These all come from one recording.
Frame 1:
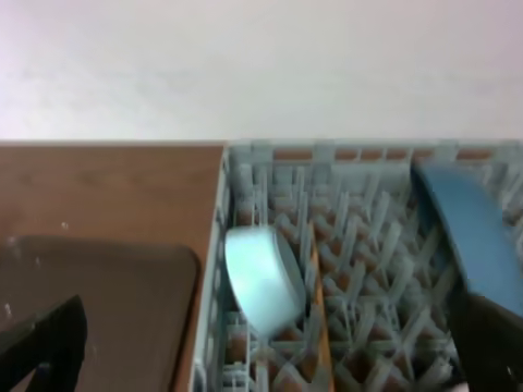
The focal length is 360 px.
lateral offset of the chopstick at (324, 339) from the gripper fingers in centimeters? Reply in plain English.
Lining my fingers up with the chopstick at (324, 339) takes a sideways move of 1.1 cm to the right.
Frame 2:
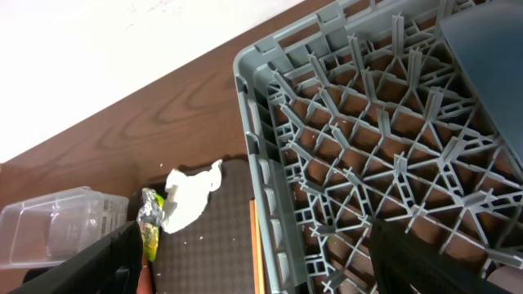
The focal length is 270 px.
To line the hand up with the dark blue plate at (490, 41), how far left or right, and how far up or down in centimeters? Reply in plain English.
In the plane perpendicular to the gripper's axis, the tool must move to align with the dark blue plate at (490, 41) by 14.3 cm to the right and 6.2 cm up.
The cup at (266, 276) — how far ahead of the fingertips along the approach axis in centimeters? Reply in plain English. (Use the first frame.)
The forward offset of the cup at (266, 276) from the gripper's fingertips along the tool axis is 20.2 cm.
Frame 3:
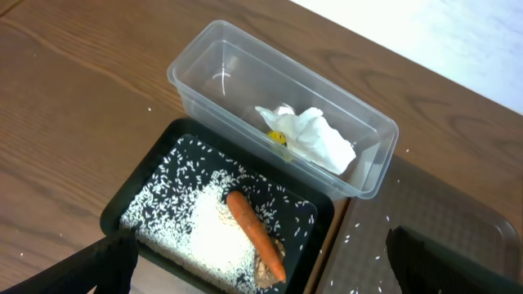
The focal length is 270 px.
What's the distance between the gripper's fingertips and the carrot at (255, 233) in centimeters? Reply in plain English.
Measured from the fingertips, the carrot at (255, 233) is 26.6 cm away.
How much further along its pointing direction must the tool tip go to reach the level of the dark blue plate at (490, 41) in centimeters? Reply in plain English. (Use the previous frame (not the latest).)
The along-axis distance from the fingertips to the dark blue plate at (490, 41) works out to 10.4 cm.
